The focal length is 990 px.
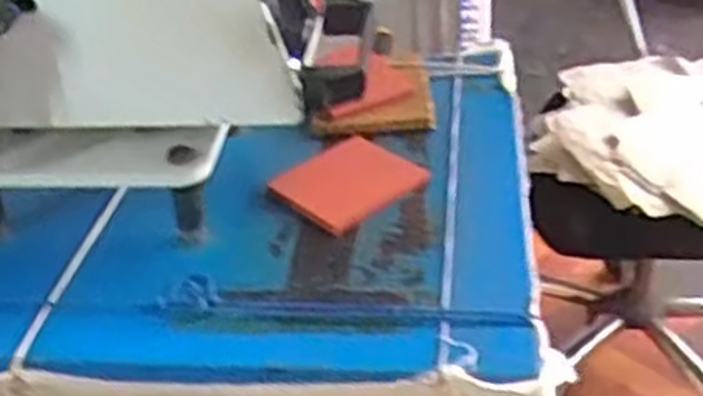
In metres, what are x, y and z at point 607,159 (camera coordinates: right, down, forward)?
(0.410, -0.063, 1.632)

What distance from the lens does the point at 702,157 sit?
1.620 meters

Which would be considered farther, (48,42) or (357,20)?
(357,20)

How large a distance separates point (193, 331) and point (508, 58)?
1.367 feet

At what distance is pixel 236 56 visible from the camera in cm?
59.4

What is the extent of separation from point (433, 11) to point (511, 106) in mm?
1304

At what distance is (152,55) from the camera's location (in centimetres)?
60.2

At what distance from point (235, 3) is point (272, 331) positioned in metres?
0.198

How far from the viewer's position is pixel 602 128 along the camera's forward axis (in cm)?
169.7

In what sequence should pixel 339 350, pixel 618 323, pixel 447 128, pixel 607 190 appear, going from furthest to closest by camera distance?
pixel 618 323 > pixel 607 190 > pixel 447 128 > pixel 339 350

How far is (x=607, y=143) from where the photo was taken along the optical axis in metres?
1.656

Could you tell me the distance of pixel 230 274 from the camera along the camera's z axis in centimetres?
65.1

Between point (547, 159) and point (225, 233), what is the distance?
1137 millimetres

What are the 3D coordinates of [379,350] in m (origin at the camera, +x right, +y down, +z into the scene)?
(0.016, 0.089, 0.584)

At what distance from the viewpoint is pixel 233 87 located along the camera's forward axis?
61.0 centimetres

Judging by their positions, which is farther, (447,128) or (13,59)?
(447,128)

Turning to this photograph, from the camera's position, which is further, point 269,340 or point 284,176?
point 284,176

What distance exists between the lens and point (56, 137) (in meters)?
0.649

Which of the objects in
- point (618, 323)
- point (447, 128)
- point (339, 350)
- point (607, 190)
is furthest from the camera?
point (618, 323)

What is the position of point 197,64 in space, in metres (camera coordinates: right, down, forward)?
(-0.095, -0.082, 0.601)

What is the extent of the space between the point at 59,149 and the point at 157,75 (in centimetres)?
9.9

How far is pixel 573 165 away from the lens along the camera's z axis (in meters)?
1.688

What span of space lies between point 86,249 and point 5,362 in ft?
0.319
